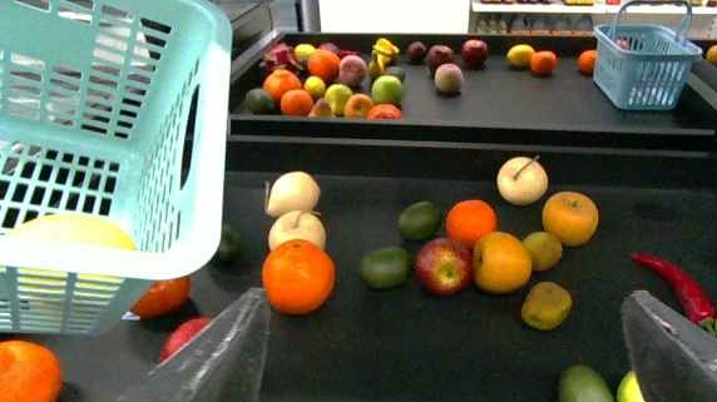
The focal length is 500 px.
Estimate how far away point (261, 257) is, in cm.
78.6
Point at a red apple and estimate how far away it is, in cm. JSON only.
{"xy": [444, 264], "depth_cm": 68.9}
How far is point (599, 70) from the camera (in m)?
1.575
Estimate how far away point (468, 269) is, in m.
0.699
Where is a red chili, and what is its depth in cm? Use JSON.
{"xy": [700, 312], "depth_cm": 66.3}
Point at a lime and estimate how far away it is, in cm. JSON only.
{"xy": [586, 400], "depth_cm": 51.9}
